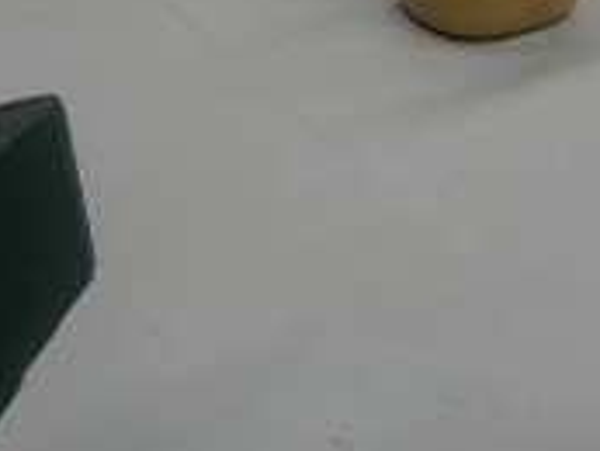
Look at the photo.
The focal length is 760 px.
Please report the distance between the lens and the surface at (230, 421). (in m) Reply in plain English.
The camera is separated from the surface at (230, 421) by 0.170 m.
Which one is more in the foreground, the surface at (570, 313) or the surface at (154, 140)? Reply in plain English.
When the surface at (570, 313) and the surface at (154, 140) are compared by distance to the camera, the closer is the surface at (570, 313).
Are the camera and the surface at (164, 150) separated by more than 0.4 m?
No
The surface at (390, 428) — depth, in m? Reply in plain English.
The surface at (390, 428) appears at a camera distance of 0.166 m.
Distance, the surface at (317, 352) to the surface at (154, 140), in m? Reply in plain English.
A straight line from the surface at (317, 352) to the surface at (154, 140) would be 0.105 m long.
